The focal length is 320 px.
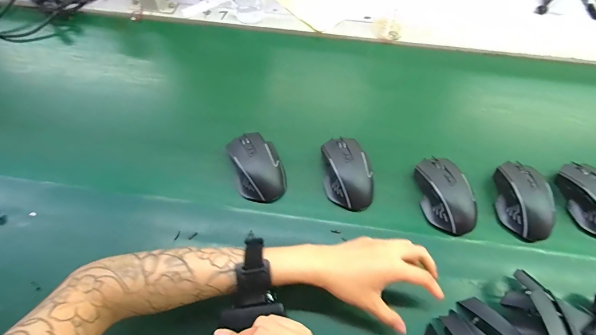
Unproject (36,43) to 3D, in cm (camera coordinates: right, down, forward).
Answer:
(-53.7, -25.5, 66.1)

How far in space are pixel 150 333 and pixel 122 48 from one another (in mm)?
611

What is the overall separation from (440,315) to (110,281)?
14.54 inches

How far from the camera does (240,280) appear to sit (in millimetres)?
332

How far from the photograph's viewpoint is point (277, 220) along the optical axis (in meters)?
0.457

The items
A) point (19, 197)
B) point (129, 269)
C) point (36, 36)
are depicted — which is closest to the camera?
point (129, 269)

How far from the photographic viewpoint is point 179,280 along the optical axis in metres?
0.320

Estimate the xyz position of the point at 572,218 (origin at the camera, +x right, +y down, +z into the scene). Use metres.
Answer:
(0.405, 0.075, 0.476)

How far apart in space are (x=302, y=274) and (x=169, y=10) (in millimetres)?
630

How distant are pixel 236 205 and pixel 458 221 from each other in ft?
1.021

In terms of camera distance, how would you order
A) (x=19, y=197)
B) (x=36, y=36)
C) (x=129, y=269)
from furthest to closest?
(x=36, y=36), (x=19, y=197), (x=129, y=269)

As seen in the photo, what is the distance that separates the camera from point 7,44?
2.147 ft

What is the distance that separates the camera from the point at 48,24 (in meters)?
0.663

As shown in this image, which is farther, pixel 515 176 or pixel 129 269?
pixel 515 176

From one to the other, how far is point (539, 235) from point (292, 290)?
34.8 cm

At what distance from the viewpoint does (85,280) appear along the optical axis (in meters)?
0.309

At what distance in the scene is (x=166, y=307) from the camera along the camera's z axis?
1.079 feet

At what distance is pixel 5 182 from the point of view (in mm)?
480

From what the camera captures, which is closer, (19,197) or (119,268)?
(119,268)

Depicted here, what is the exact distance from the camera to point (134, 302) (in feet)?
1.024

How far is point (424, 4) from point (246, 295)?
0.766m

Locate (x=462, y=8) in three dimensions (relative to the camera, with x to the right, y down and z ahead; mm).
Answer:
(384, -369, 750)

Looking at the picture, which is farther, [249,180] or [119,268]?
[249,180]
